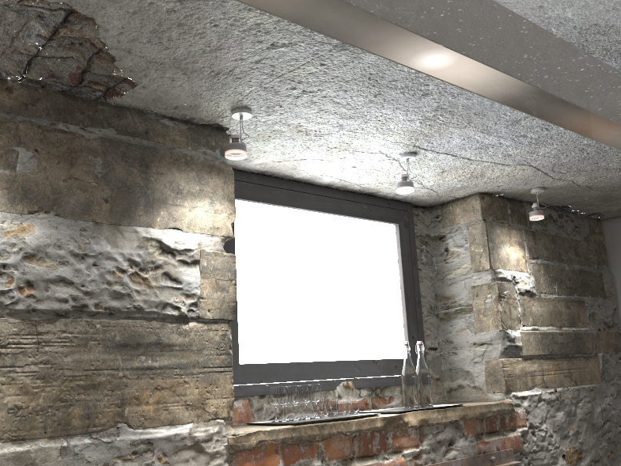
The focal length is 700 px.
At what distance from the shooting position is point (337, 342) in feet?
10.8

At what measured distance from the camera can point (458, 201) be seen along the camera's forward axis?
379 centimetres

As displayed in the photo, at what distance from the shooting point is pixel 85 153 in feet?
7.29

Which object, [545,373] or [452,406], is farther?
[545,373]

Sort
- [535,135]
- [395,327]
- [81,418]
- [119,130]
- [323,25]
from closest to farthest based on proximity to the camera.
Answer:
[323,25]
[81,418]
[119,130]
[535,135]
[395,327]

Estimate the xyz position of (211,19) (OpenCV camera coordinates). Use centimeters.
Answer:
(-26, -55, 183)

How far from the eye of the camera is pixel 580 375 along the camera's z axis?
395 cm

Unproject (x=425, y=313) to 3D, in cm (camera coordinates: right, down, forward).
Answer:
(61, 43, 372)

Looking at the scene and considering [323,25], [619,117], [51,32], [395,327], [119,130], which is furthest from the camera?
[395,327]

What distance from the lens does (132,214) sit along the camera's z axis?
2.29 m

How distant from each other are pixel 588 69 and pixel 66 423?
1.65 m

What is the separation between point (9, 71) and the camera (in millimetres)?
2072

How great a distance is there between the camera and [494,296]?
11.7 ft

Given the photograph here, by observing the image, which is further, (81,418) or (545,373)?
(545,373)

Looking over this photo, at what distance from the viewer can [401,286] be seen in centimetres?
366

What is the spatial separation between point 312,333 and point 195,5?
1793 millimetres

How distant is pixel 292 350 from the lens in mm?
3107

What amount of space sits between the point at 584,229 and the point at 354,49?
111 inches

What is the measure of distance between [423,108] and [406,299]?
4.54ft

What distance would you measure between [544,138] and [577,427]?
1793 mm

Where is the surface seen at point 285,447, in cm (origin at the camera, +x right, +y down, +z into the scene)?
(-9, 76, 249)

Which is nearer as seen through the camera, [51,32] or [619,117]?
[619,117]

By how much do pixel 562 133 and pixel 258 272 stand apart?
4.61ft
